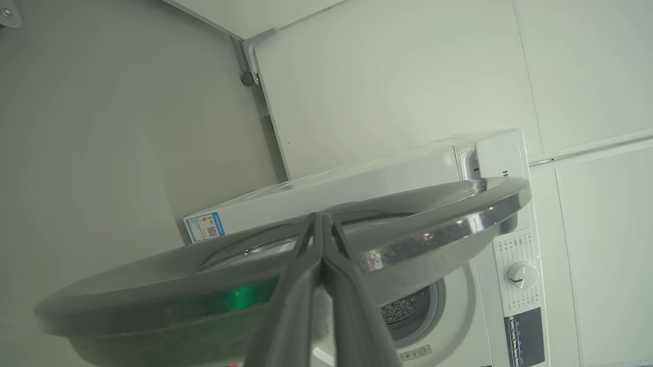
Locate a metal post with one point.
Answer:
(255, 76)

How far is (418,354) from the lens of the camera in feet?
1.806

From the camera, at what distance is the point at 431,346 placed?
0.542 metres
